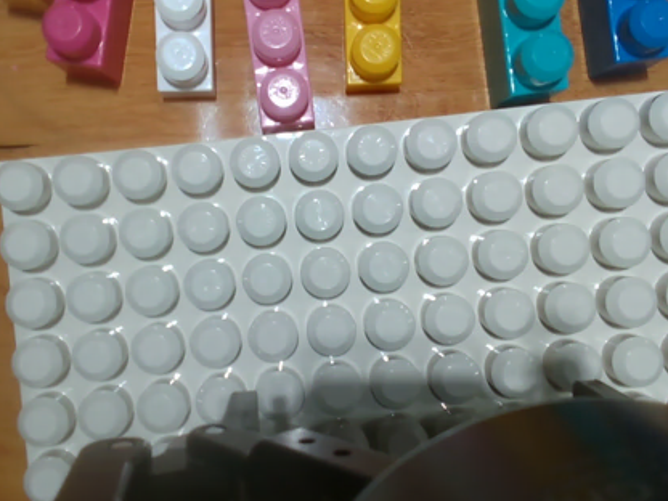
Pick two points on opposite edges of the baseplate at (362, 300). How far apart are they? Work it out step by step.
Real size ≈ 15.8 cm
Opposite edges: (344, 128), (375, 416)
Size in the image = sqrt((375 - 344)^2 + (416 - 128)^2) = 290 px
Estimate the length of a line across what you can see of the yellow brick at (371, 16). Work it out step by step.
Real size ≈ 3.0 cm
Opposite edges: (346, 17), (400, 16)
Size in the image = sqrt((400 - 346)^2 + (17 - 16)^2) = 54 px
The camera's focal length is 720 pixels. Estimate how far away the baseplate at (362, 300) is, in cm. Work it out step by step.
Distance from the camera = focal length * real size / size in the image = 720 * 15.8 / 290 = 39.2 cm
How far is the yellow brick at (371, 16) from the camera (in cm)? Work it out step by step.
Distance from the camera = focal length * real size / size in the image = 720 * 3.0 / 54 = 40.0 cm
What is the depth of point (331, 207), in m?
0.392
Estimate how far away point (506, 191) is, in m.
0.389
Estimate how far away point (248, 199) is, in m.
0.395
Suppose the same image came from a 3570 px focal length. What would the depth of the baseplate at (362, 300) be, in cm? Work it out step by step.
Distance from the camera = focal length * real size / size in the image = 3570 * 15.8 / 290 = 194.5 cm
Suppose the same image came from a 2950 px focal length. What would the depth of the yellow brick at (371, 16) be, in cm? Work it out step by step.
Distance from the camera = focal length * real size / size in the image = 2950 * 3.0 / 54 = 163.9 cm
